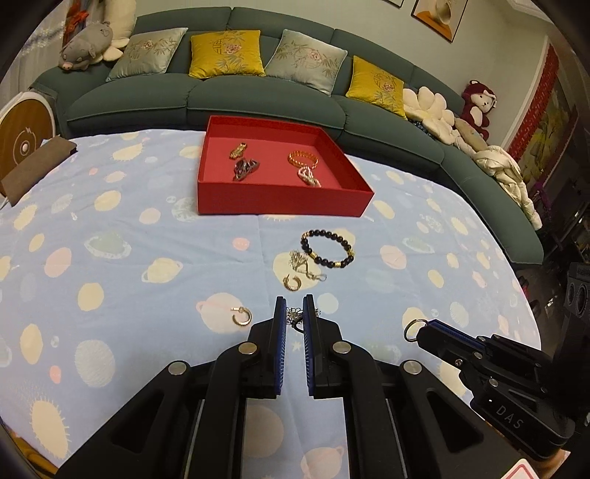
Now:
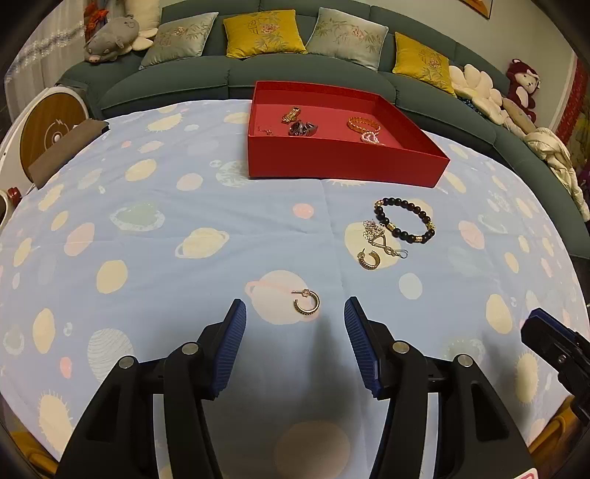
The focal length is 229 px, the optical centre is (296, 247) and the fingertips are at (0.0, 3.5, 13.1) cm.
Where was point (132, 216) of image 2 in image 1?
[103, 244]
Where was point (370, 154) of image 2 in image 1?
[300, 194]
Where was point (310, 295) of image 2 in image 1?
[244, 311]
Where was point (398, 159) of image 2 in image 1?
[325, 196]
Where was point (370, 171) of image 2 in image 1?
[300, 206]
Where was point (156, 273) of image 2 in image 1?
[127, 294]
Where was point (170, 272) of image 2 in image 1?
[138, 293]
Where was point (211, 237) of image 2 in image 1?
[169, 265]
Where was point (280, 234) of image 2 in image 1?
[221, 264]
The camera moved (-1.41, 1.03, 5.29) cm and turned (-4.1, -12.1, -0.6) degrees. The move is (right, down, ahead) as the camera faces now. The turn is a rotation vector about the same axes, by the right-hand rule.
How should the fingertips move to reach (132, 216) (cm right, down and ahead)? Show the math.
Match in image 1: (103, 244)
Lens distortion: too large to triangulate
Depth ≈ 18.4 cm
Right of the camera ≈ -16.4 cm
Down from the camera ≈ -3.2 cm
From the fingertips = (right, down, depth) - fingertips = (-16.4, -3.2, 18.4) - (0.0, 3.5, 13.1) = (-16.4, -6.7, 5.3) cm
Between the fingers? no
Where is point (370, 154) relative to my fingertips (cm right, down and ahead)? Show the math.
Match in image 1: (300, 194)
Lens distortion: too large to triangulate
Depth ≈ 21.4 cm
Right of the camera ≈ 7.6 cm
Down from the camera ≈ -9.6 cm
From the fingertips = (right, down, depth) - fingertips = (7.6, -9.6, 21.4) - (0.0, 3.5, 13.1) = (7.6, -13.1, 8.3) cm
Between the fingers? no
